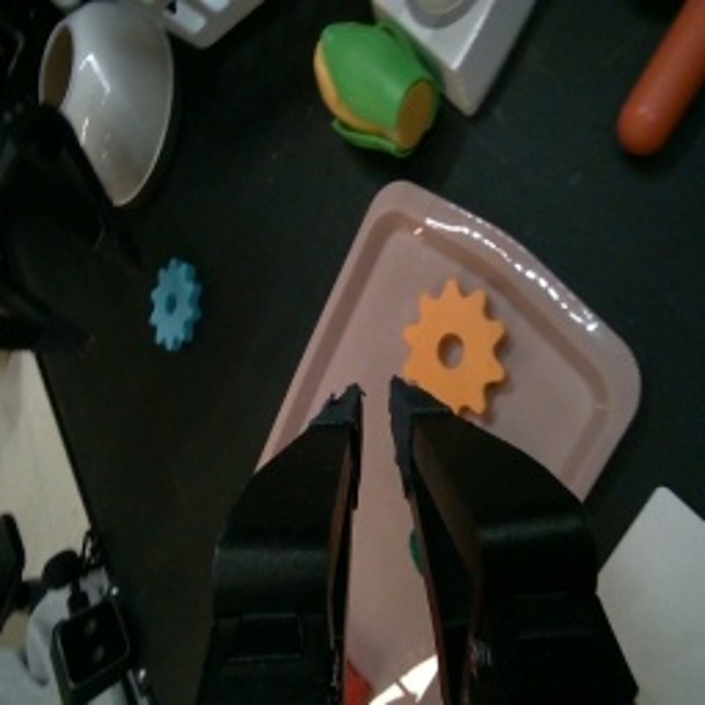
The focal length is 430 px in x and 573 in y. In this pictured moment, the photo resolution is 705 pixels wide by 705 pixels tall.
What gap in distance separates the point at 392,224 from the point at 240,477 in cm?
16.3

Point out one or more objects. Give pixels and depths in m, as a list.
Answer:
- pink tray (331, 345): 0.261 m
- yellow gear (450, 345): 0.223 m

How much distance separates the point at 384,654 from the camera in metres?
0.231

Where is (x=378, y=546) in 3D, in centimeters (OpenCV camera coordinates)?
(1.3, 8.1, 23.7)

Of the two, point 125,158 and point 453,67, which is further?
point 125,158

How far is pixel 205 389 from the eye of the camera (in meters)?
0.323

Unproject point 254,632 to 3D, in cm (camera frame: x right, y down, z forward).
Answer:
(-1.6, 3.4, 6.9)

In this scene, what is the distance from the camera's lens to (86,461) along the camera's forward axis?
0.406 meters

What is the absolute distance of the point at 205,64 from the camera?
34.9cm

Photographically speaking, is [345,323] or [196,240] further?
[196,240]

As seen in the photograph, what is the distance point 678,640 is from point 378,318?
0.559 ft

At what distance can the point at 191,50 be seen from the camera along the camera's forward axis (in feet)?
1.174

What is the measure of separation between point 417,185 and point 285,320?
0.359 feet

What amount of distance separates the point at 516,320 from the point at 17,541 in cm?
73.8

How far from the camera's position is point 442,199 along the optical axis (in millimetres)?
224

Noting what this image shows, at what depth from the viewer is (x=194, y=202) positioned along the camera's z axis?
344 mm

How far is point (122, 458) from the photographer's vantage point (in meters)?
0.375

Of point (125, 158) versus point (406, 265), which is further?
point (125, 158)
